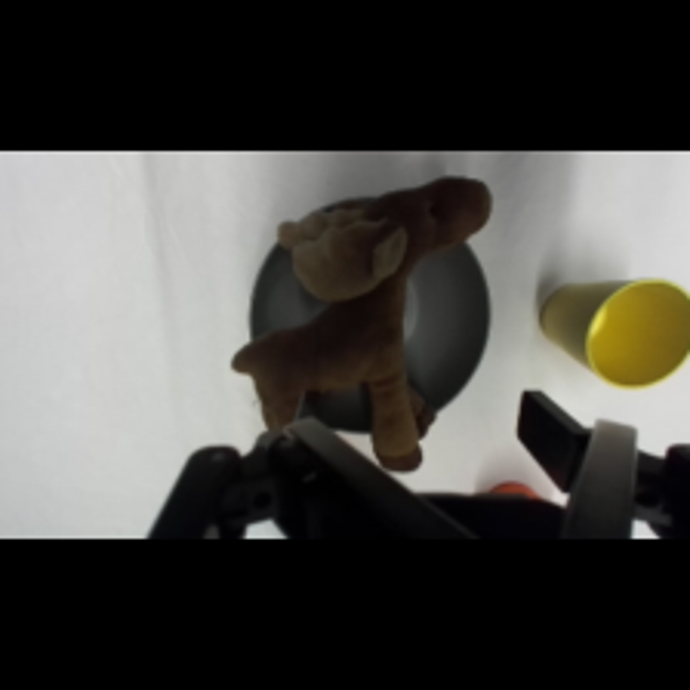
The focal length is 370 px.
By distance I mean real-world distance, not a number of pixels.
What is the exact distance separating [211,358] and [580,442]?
0.959 feet

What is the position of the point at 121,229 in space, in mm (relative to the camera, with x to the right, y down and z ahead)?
(-184, -99, 304)

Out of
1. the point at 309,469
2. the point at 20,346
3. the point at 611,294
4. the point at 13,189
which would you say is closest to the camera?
the point at 309,469

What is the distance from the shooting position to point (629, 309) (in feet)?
0.98

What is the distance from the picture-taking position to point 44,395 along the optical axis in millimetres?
337

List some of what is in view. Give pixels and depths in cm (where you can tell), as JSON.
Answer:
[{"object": "round grey bowl", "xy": [454, 315], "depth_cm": 29.7}, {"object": "dark brown plush deer", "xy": [361, 315]}]

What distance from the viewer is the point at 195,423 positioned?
34.7 centimetres

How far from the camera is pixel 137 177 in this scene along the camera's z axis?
0.968ft

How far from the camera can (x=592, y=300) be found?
0.847ft

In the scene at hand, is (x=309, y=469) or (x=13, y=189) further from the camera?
(x=13, y=189)

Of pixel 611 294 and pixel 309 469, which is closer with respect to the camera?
pixel 309 469

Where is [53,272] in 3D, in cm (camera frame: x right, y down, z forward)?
(-24.4, -6.5, 31.1)

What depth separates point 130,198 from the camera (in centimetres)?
29.9

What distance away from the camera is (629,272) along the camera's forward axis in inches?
12.63

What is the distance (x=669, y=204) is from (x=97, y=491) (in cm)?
57.4

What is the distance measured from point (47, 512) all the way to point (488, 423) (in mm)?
437

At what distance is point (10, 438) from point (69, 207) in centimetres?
22.2

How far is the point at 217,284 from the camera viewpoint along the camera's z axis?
317 millimetres
